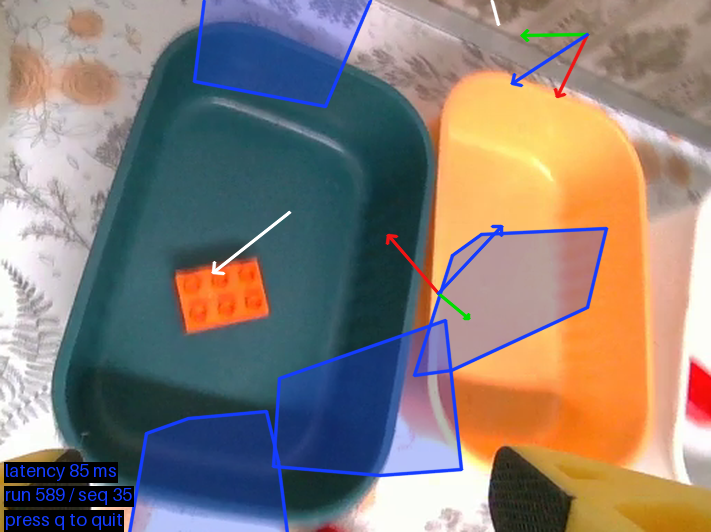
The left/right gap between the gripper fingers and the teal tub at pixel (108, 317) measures 94 mm to the left.
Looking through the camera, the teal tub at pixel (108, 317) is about 291 mm away.
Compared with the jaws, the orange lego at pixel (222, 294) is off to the left.
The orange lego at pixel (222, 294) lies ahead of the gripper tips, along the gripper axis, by 195 mm.
